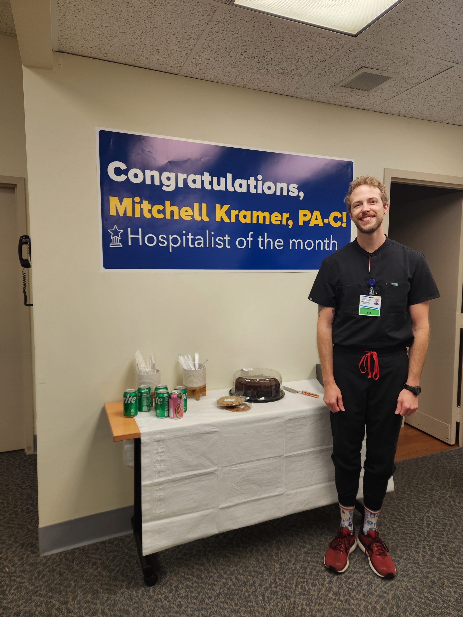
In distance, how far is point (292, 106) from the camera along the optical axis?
93.7 inches

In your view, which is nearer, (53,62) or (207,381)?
(53,62)

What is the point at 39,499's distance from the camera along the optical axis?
2014mm

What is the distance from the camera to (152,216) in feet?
6.86

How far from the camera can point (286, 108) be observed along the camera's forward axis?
2367 mm

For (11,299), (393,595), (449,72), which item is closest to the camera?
(393,595)

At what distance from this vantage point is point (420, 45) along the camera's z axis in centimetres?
182

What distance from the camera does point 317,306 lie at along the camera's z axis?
2.53 m

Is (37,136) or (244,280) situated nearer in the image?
(37,136)

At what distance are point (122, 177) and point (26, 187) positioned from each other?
117 cm

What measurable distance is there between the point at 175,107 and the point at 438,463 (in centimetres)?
303

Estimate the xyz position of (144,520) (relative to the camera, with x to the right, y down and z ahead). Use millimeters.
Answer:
(-394, 957, 1771)

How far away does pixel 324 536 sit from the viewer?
214 centimetres

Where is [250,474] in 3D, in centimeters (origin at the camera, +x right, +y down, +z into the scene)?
(9, 83, 197)

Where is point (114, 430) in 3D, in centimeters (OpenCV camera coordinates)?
(-52, 54, 174)

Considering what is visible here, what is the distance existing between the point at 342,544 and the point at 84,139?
239 cm

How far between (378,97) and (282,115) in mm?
603

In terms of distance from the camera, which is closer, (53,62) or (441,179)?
(53,62)

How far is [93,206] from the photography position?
1.99 metres

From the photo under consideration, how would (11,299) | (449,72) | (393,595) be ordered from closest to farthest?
(393,595)
(449,72)
(11,299)

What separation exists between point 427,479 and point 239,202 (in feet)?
7.42

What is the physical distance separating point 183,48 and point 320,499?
2.38 m

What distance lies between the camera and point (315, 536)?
7.02ft
